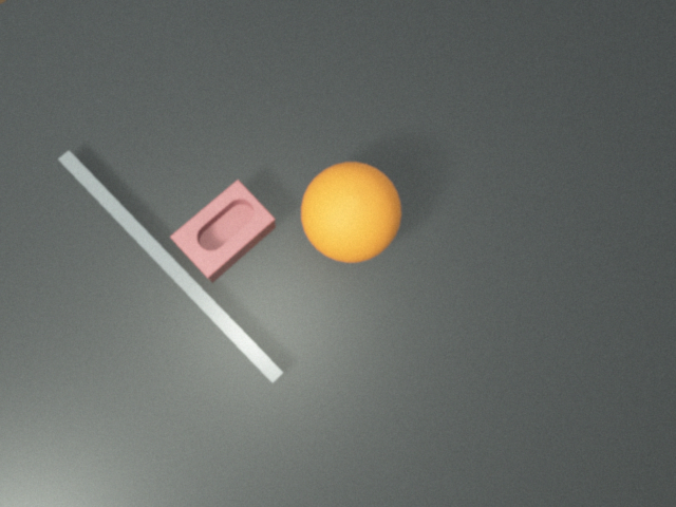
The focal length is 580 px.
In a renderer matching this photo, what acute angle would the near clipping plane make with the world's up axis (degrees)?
77
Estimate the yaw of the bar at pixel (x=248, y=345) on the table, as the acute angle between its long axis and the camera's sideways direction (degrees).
45
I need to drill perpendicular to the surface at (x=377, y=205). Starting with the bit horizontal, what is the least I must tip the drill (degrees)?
66
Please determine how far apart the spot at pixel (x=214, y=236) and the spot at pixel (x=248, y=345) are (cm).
8.7
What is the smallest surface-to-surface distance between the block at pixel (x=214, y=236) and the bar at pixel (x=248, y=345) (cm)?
0.8
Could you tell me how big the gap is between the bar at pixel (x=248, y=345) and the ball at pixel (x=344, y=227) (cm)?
8.1
